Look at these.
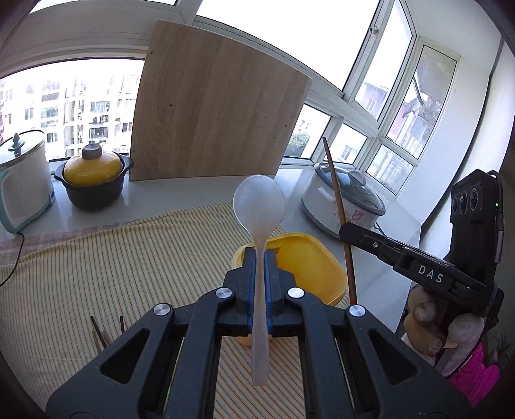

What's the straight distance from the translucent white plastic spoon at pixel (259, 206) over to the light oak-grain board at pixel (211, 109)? They're about 42.6cm apart.
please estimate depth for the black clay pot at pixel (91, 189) I'd say 27.5cm.
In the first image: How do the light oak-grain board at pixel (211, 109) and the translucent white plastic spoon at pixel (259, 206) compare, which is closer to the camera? That would be the translucent white plastic spoon.
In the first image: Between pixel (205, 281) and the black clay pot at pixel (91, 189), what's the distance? Around 27.5cm.
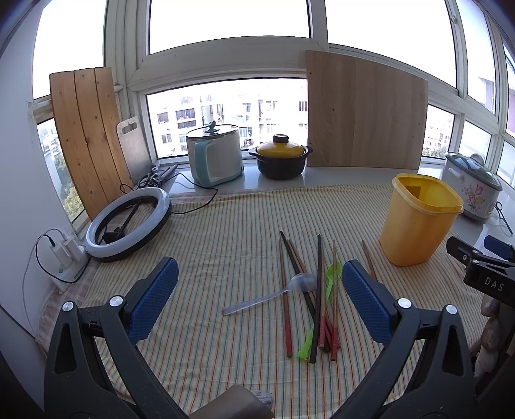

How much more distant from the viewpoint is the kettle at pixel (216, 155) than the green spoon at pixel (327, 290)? About 23.8cm further away.
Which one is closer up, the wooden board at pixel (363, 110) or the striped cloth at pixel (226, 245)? The striped cloth, it seems.
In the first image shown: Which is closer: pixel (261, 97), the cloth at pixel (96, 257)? I'd say the cloth at pixel (96, 257).
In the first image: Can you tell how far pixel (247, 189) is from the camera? It's roughly 14.7cm from the lens.
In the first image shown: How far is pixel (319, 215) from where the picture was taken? About 55.2cm.
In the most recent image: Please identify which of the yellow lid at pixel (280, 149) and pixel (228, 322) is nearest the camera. The nearer one is pixel (228, 322).
